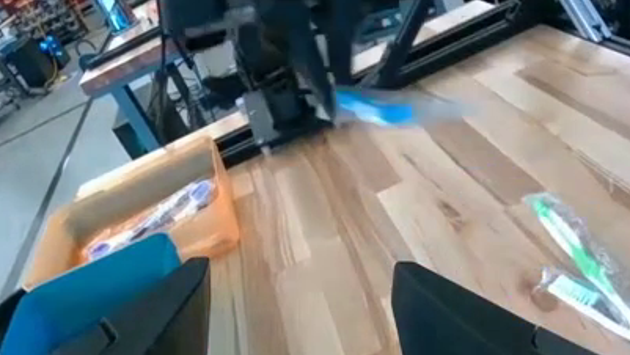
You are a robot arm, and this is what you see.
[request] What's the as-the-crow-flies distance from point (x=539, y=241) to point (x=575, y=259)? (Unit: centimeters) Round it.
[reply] They're about 4 cm apart.
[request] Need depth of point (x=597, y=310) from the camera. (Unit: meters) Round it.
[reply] 0.36 m from the camera.
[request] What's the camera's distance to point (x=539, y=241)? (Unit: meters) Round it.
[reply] It's roughly 0.43 m from the lens.
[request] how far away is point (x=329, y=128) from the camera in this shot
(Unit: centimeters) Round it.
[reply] Somewhere near 72 cm.
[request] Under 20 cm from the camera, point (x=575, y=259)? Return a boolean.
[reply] false
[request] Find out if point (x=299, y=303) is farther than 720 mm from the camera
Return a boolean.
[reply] false
